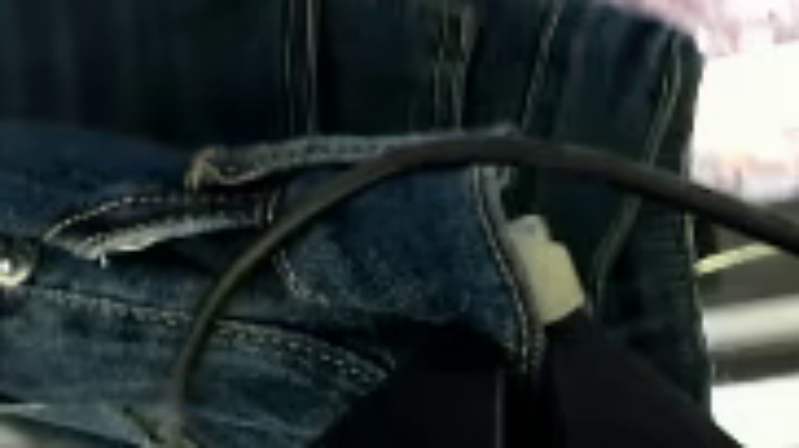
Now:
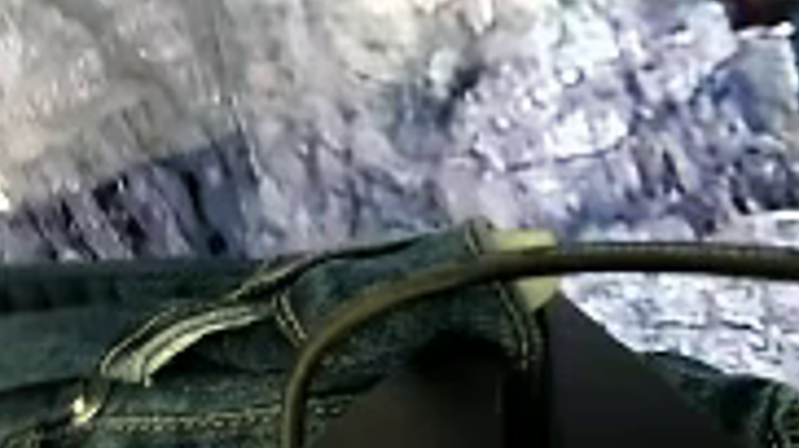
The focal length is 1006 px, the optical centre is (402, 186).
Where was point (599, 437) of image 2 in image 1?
on the gripper
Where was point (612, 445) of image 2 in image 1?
on the gripper
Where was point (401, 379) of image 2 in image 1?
on the gripper
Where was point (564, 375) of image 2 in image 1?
on the gripper
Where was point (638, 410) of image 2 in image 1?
on the gripper
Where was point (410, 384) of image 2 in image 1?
on the gripper
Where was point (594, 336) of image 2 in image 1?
on the gripper
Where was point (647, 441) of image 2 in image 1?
on the gripper
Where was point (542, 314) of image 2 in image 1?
on the gripper
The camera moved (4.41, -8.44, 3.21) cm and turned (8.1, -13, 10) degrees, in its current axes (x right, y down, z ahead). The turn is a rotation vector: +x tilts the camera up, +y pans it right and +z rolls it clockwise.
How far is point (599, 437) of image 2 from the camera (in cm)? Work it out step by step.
Same point in image 1: it moves with the camera, so can't triangulate
Depth by eye ≈ 11.0 cm
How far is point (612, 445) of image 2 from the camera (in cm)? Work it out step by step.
Same point in image 1: it moves with the camera, so can't triangulate
Depth by eye ≈ 10.8 cm
